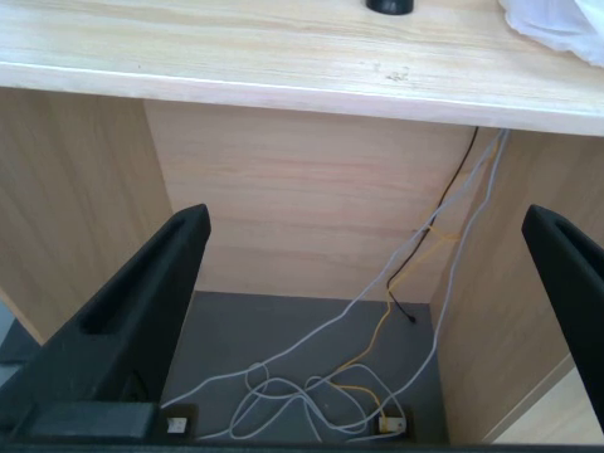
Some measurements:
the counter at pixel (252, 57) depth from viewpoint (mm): 320
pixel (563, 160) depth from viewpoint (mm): 630
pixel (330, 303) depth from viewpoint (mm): 1276
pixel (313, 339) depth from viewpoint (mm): 1205
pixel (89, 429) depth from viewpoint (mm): 66
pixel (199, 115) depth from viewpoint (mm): 884
